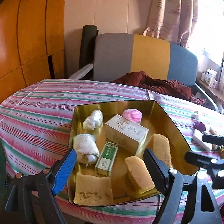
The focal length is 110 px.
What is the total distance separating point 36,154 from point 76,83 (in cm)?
45.5

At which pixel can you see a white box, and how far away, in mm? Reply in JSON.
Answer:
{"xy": [125, 133], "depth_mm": 234}

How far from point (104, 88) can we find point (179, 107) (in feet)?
1.259

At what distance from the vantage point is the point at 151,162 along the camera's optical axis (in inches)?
3.45

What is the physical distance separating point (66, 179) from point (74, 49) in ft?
4.925

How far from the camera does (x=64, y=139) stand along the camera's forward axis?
0.276m

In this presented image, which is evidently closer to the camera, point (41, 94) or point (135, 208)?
point (135, 208)

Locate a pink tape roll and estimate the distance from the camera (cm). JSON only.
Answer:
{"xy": [133, 116], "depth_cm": 27.3}

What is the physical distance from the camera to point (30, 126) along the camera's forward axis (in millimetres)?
304

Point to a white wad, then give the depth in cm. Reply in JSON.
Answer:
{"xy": [94, 119], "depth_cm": 29.3}

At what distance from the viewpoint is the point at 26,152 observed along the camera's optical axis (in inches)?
8.57

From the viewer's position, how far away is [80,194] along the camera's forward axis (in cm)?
13.4

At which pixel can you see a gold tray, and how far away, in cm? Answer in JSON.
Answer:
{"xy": [112, 103], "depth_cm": 34.1}

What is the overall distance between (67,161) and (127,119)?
207mm

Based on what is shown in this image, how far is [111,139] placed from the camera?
27.2 centimetres

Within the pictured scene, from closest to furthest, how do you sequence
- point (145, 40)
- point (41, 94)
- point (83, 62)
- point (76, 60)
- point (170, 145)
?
1. point (170, 145)
2. point (41, 94)
3. point (145, 40)
4. point (83, 62)
5. point (76, 60)

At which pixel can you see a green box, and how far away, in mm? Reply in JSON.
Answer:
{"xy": [106, 158], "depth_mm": 199}

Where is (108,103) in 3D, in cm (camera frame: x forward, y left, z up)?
(33.8, 1.0, 2.8)

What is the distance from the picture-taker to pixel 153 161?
86 mm

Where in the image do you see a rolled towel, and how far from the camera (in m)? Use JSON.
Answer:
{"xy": [86, 146], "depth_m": 0.210}

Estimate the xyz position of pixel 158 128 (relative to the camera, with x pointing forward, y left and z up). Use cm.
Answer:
(32.4, -15.5, -5.2)

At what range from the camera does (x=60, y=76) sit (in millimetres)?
1206

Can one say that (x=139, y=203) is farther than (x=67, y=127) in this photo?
No
